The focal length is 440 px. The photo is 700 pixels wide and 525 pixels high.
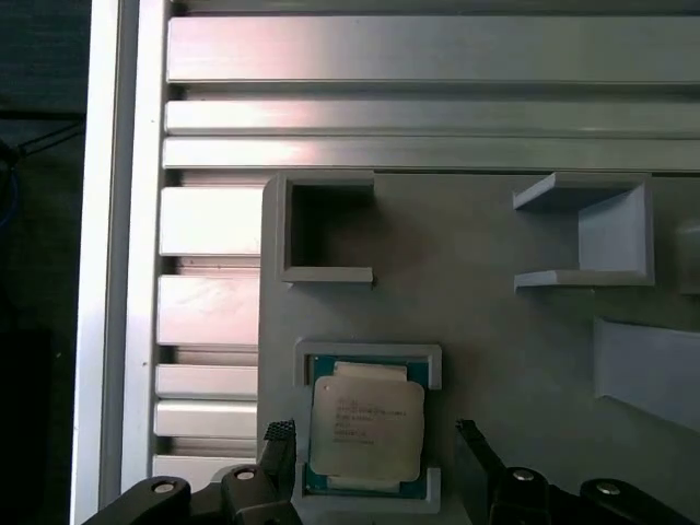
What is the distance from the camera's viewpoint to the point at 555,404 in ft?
0.589

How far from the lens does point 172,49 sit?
19.9 cm

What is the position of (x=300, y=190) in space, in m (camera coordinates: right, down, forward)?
(-0.017, -0.028, 0.158)

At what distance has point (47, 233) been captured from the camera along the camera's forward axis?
41.72 inches

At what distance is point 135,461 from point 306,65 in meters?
0.193

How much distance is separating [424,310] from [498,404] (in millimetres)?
49

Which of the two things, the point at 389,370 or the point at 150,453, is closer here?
the point at 389,370

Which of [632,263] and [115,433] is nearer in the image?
[632,263]

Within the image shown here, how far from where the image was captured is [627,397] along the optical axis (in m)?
0.162

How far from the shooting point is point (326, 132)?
196 mm

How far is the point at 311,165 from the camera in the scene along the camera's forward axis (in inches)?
7.67

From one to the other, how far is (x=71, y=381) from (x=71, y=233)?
0.359 meters

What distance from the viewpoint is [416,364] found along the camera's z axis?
0.172m

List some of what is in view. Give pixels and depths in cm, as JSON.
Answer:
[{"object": "holder block", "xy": [615, 234], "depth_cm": 15.6}, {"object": "cpu", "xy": [368, 421], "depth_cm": 16.6}]

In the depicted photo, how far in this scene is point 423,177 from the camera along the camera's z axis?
0.186 metres

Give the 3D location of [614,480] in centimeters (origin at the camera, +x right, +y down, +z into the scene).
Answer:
(6.6, 5.3, 10.6)

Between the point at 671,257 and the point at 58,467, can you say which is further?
the point at 58,467

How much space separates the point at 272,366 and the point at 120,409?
0.075 meters
